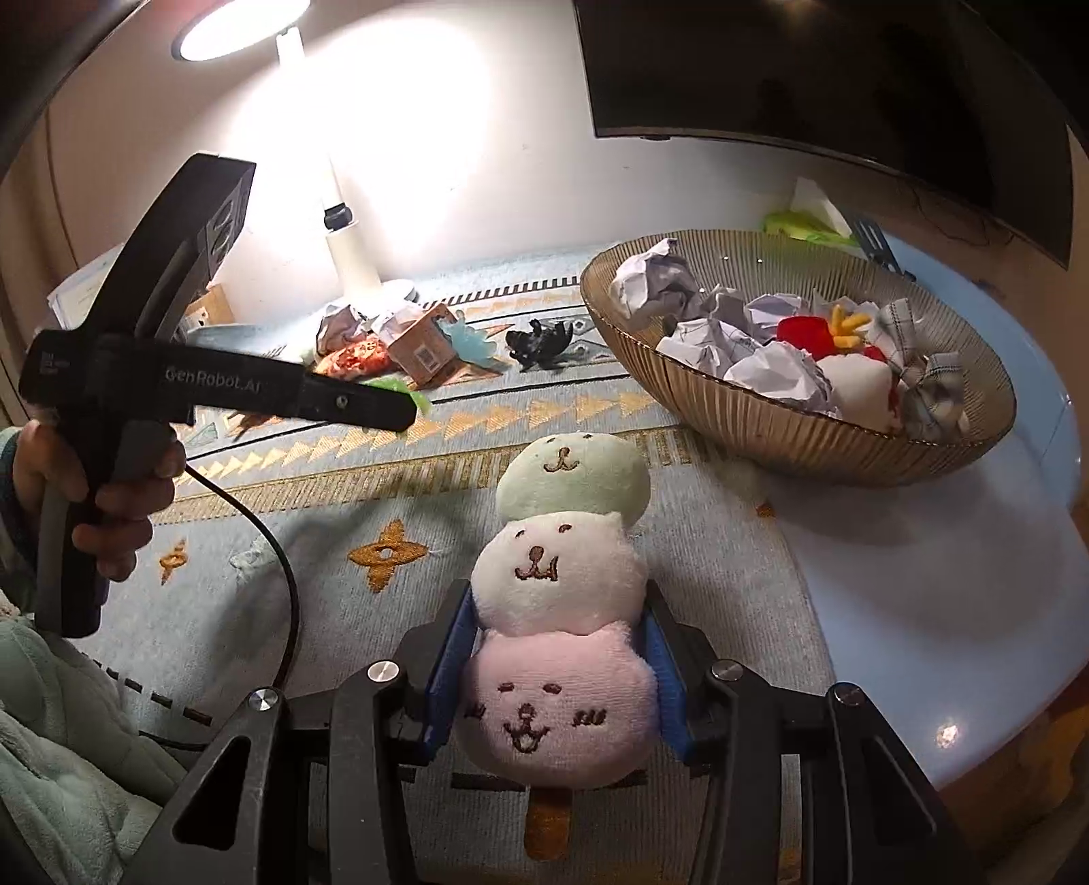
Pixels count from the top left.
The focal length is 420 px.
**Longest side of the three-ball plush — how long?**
about 1.9 inches

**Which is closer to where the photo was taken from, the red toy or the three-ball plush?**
the three-ball plush

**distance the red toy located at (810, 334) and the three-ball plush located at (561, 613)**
about 7.8 inches

